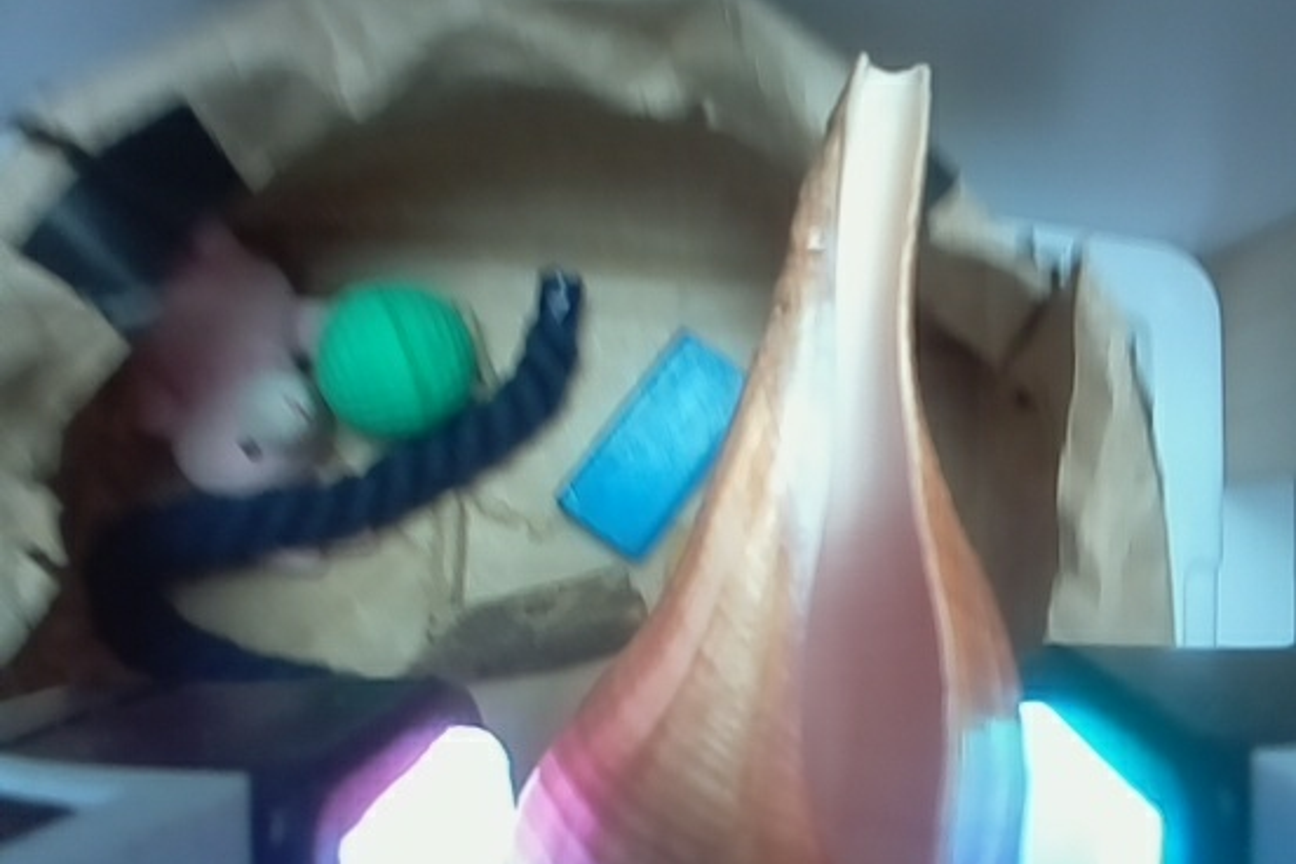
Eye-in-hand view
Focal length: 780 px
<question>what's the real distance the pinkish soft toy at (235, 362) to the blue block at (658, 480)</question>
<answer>10.7 centimeters</answer>
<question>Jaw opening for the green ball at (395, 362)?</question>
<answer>3.9 centimeters</answer>
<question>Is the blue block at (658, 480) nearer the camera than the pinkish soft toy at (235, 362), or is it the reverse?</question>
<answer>the pinkish soft toy</answer>
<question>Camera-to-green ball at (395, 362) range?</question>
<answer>18.0 centimeters</answer>
